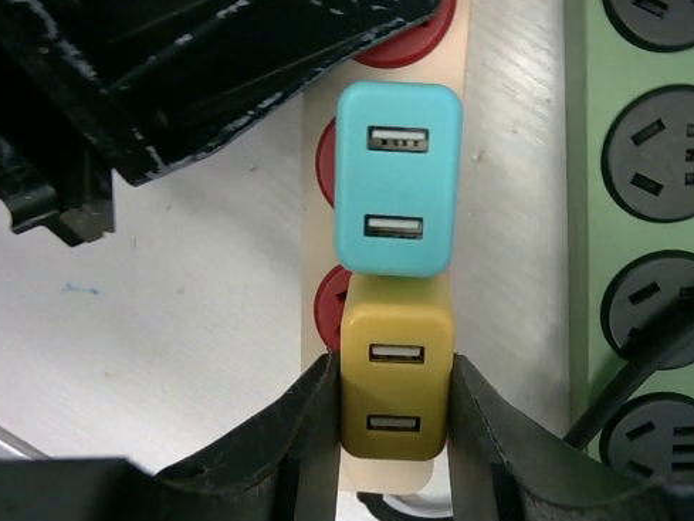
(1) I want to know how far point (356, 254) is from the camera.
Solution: 5.1 inches
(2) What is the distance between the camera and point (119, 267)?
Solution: 8.8 inches
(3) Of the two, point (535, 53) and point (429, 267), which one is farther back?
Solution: point (535, 53)
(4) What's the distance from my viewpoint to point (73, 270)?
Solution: 9.0 inches
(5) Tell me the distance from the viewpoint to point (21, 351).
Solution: 9.6 inches
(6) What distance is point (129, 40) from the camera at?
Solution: 4.9 inches
